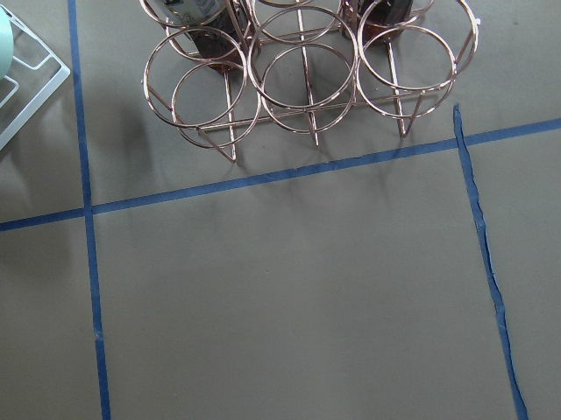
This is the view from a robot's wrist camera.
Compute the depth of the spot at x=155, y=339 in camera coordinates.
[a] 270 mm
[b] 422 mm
b
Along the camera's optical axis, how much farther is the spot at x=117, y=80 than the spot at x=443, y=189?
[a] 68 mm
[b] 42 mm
a
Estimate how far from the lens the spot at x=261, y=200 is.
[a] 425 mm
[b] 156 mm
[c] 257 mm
a
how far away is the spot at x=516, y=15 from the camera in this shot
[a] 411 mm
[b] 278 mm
a
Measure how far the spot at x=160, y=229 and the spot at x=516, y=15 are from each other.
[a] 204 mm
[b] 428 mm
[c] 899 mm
b
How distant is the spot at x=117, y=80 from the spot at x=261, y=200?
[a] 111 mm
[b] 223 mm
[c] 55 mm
b
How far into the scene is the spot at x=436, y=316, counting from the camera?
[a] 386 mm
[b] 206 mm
a
